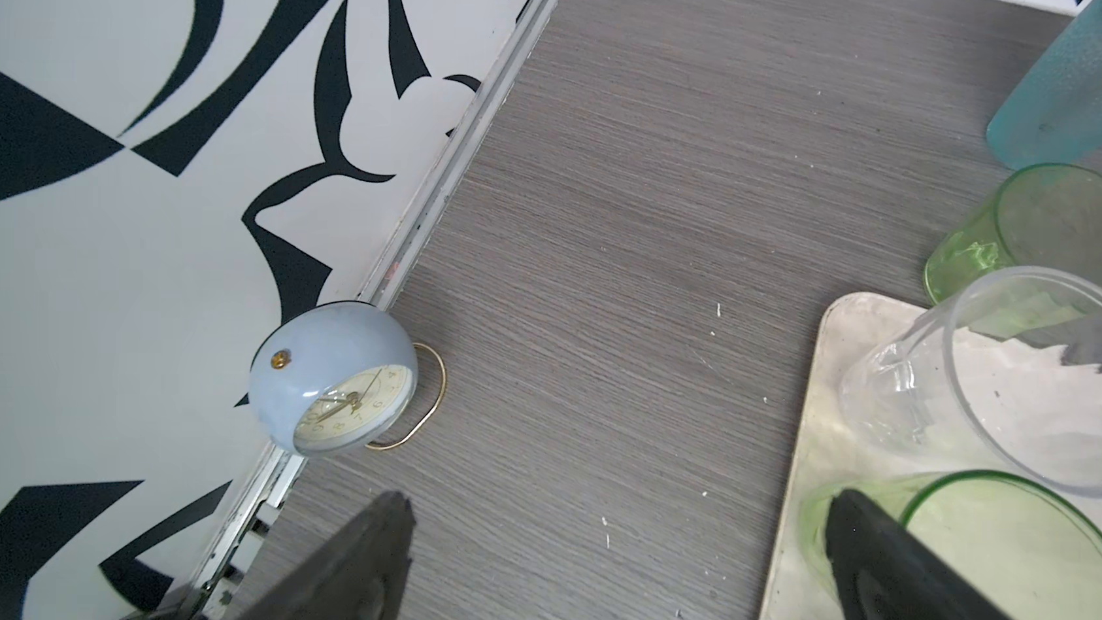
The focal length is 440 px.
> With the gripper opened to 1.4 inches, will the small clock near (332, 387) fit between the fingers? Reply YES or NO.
NO.
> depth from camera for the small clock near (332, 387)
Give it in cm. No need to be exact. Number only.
24
